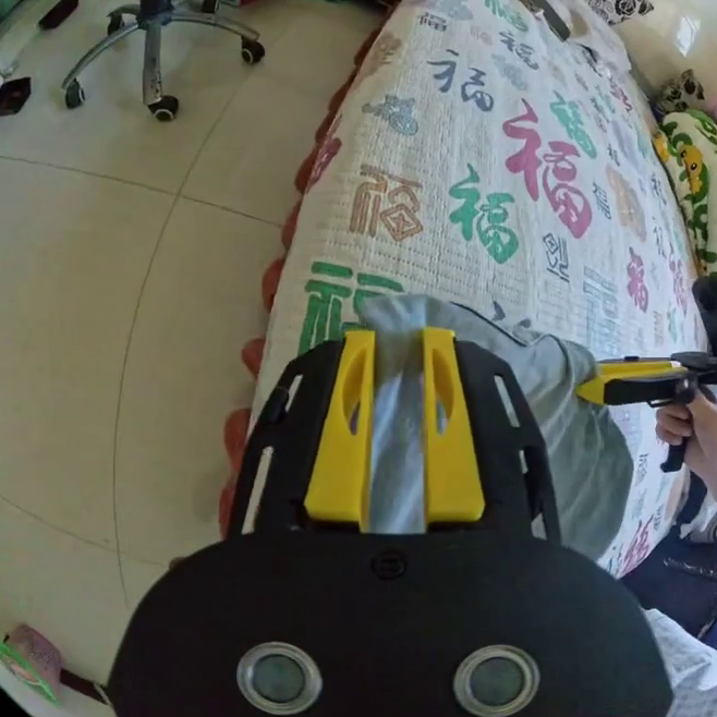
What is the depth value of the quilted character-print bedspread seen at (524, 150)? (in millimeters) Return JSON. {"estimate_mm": 378}
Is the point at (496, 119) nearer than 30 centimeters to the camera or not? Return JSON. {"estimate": false}
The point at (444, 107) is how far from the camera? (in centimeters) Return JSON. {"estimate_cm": 33.3}
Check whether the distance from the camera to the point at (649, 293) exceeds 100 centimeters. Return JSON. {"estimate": false}
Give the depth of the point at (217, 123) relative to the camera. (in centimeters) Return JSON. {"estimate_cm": 70.0}
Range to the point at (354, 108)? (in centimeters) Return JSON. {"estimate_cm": 33.0}
